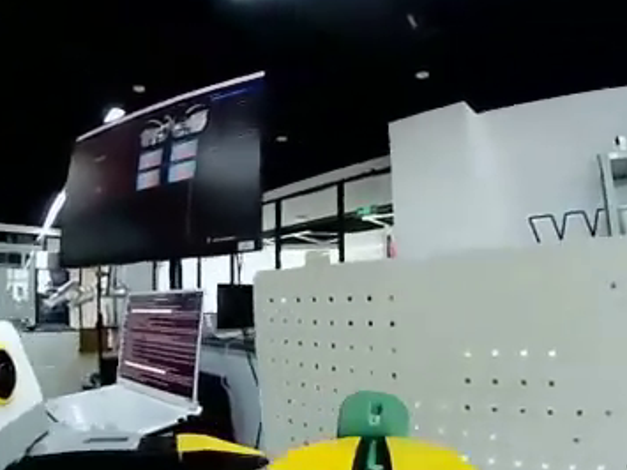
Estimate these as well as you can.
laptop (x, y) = (143, 368)
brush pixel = not found
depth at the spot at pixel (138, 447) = 6.3 inches
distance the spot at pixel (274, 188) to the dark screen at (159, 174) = 170.6 inches
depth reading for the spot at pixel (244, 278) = 210.8 inches
